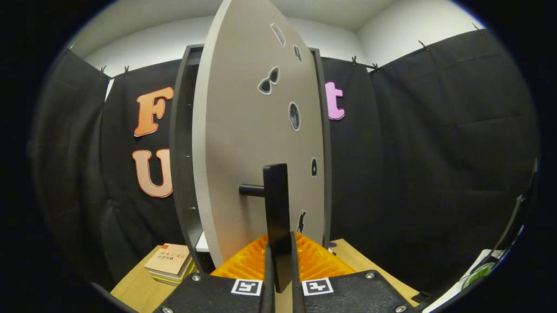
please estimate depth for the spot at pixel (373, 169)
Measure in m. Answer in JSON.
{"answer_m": 0.253}

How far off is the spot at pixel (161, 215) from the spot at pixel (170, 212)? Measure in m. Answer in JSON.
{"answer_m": 0.022}

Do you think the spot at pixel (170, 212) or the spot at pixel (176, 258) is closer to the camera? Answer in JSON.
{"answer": "spot at pixel (176, 258)"}

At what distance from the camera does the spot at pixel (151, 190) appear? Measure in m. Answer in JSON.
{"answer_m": 0.219}

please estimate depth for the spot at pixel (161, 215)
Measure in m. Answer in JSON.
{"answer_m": 0.223}

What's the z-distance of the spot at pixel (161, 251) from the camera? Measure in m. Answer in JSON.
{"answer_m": 0.143}

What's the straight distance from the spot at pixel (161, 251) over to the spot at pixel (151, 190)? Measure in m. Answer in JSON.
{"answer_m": 0.117}

